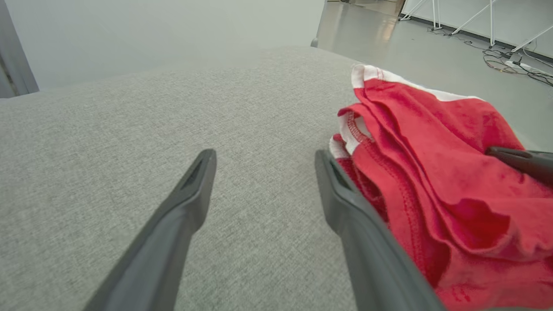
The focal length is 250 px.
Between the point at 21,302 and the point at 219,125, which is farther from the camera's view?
the point at 219,125

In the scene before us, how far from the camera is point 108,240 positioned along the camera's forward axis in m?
0.122

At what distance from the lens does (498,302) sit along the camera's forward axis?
144 millimetres

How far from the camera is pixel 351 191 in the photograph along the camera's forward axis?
85mm

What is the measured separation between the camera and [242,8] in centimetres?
68.2

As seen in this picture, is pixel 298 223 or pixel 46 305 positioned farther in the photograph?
pixel 298 223

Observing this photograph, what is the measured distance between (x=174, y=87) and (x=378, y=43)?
2.309m

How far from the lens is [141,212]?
0.451 feet

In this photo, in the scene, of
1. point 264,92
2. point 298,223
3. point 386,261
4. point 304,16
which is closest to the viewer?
point 386,261

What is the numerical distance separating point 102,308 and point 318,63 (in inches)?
16.58

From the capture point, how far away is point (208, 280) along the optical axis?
119 mm

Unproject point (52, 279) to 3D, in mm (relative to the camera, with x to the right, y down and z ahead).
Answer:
(-102, 57, 103)

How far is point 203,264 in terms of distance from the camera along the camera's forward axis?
12.4cm

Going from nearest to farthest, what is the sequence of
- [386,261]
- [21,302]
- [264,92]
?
[386,261]
[21,302]
[264,92]

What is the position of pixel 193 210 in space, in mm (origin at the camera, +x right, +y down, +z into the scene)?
(-26, 18, 77)

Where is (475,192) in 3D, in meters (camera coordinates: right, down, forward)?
(0.131, 0.024, 0.169)

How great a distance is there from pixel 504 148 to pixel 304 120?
0.169 metres

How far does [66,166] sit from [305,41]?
997mm

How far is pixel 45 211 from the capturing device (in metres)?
0.126

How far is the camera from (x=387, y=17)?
3209 millimetres

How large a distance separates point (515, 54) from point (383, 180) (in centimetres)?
363.7

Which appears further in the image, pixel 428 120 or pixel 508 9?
pixel 508 9

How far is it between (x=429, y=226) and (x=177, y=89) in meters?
0.249
